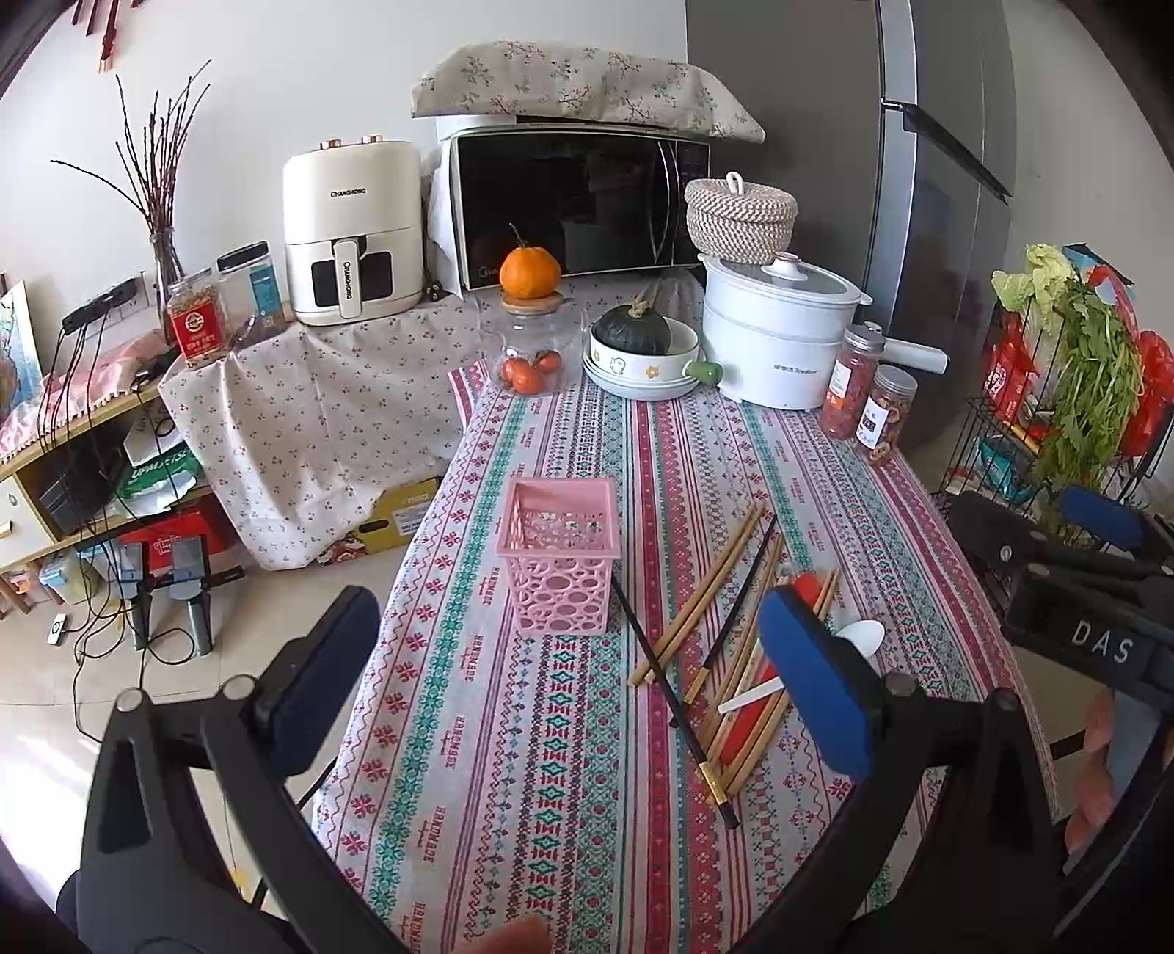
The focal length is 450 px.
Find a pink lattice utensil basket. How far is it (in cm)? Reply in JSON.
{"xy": [562, 558], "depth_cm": 26.8}
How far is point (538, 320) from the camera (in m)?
0.566
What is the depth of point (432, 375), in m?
0.718
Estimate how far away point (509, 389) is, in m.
0.614
